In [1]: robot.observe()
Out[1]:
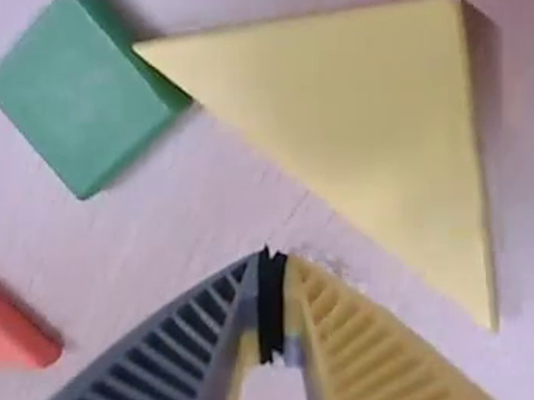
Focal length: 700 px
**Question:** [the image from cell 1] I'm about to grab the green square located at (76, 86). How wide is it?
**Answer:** 0.037m

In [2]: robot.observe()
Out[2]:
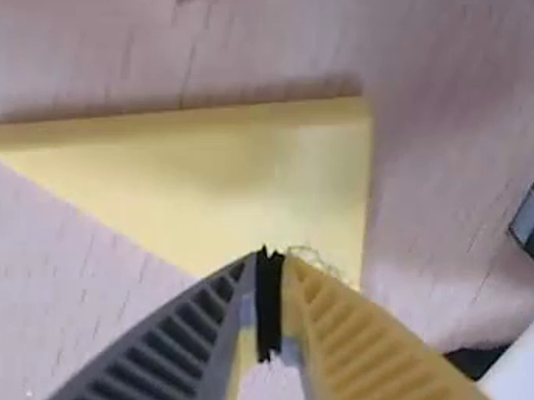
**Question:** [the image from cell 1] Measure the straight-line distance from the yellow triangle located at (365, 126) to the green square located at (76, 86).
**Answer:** 0.065m

